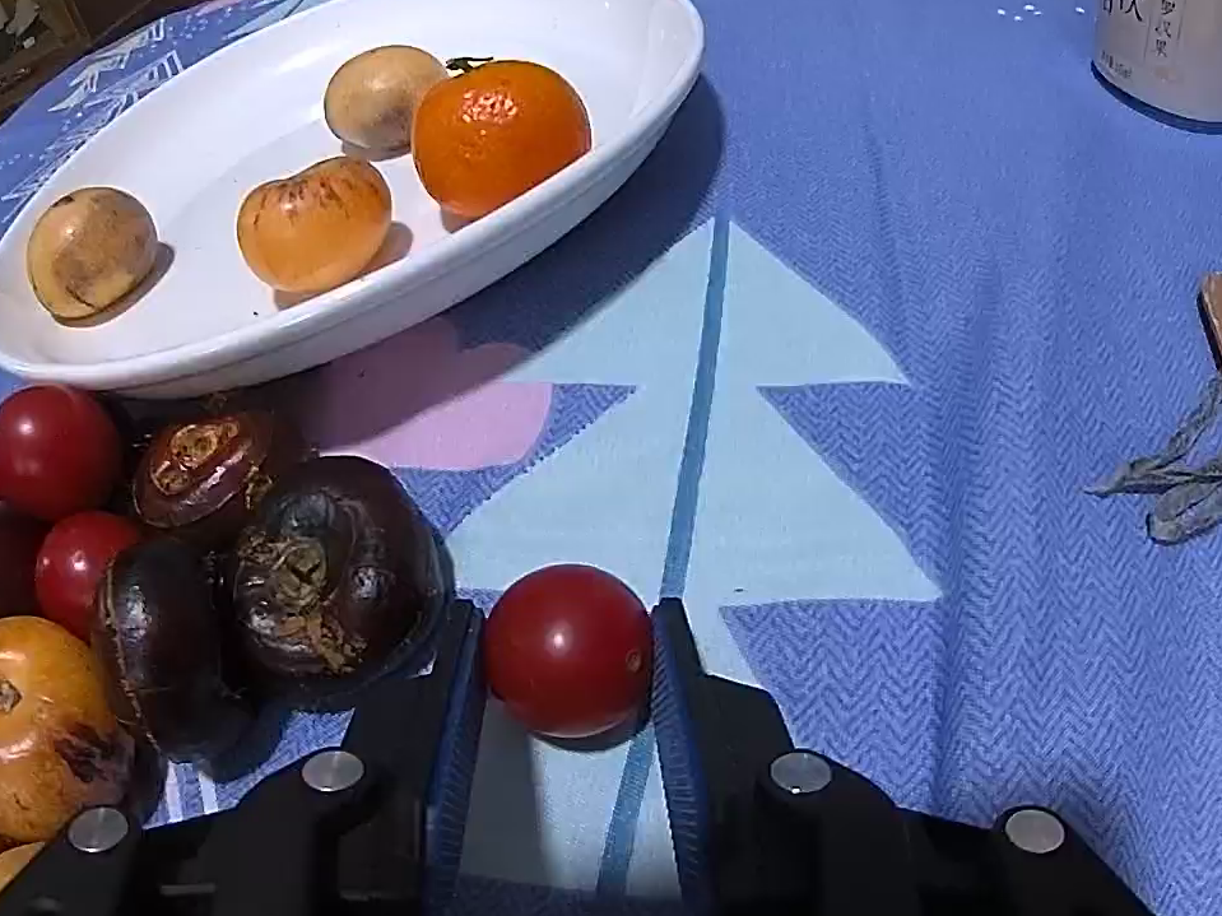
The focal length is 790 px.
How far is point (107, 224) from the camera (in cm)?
20.5
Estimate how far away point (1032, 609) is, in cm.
11.5
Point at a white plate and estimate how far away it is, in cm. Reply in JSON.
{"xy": [235, 124], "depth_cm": 29.9}
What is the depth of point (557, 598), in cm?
11.5
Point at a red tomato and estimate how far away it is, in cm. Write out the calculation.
Pixel: (567, 636)
Opposite edges: (567, 565), (567, 737)
Size in the image = 737 - 565 = 172 px
Real size ≈ 2.6 cm
Depth = focal length × real size / size in the image = 790 × 2.6 / 172 = 11.9 cm
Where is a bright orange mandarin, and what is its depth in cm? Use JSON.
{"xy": [503, 124], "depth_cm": 17.5}
